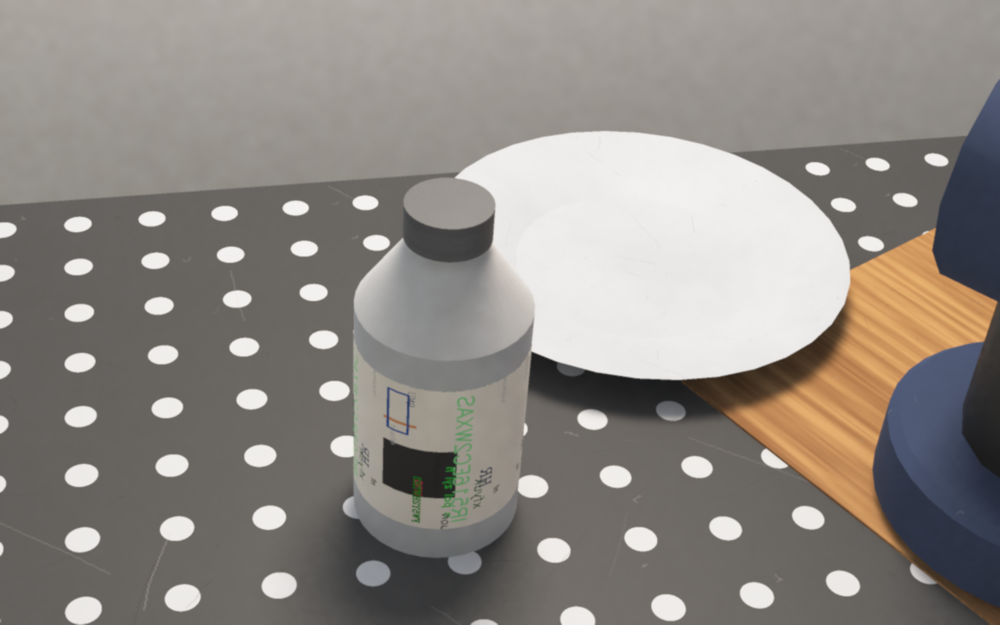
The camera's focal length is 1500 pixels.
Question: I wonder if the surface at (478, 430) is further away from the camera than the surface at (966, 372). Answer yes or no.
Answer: No

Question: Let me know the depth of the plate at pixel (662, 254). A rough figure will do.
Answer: 70 centimetres

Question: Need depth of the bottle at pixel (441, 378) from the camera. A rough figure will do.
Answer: 49 centimetres

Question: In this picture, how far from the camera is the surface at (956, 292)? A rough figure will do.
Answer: 69 centimetres

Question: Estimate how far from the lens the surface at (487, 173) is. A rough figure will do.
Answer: 72 centimetres

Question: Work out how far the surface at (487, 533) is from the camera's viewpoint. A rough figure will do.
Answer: 55 centimetres

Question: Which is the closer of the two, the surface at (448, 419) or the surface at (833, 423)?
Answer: The surface at (448, 419)

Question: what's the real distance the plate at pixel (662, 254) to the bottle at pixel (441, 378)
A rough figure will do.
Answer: 23 centimetres

